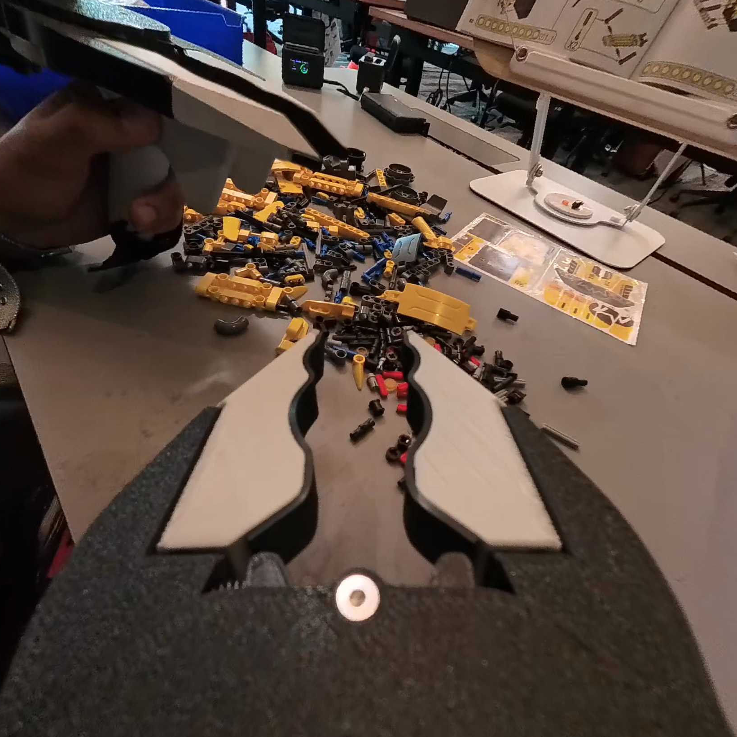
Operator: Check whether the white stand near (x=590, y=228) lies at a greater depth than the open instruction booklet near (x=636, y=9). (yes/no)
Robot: yes
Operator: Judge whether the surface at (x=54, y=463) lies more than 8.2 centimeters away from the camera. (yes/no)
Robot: yes
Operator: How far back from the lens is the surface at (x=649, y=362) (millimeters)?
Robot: 294
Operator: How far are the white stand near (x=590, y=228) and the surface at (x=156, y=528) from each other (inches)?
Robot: 21.2
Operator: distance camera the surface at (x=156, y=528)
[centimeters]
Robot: 6.5
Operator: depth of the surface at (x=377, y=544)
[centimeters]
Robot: 16.6
